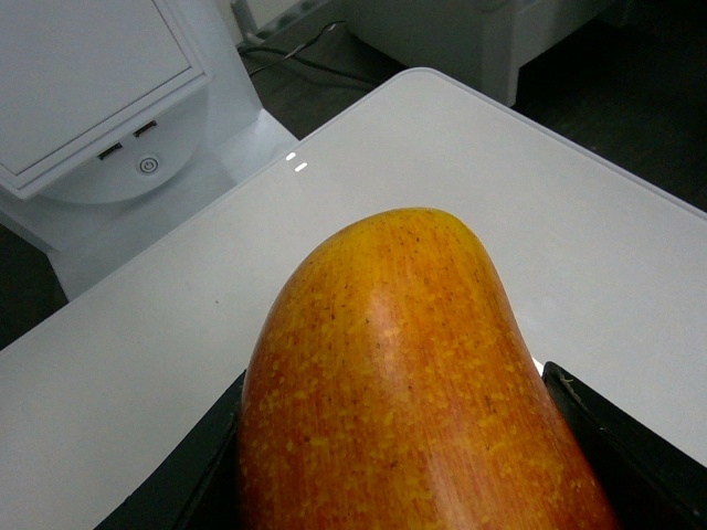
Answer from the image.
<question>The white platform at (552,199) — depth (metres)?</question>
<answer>around 0.222 m</answer>
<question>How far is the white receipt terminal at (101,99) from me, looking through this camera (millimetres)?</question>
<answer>around 234 mm</answer>
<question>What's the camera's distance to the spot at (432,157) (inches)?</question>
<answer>around 10.0 in</answer>
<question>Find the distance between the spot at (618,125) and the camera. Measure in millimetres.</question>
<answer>around 349 mm</answer>
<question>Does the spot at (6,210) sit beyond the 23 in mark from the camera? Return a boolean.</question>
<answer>false</answer>
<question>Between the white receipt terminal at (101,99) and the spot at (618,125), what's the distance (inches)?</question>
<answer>around 14.1 in</answer>
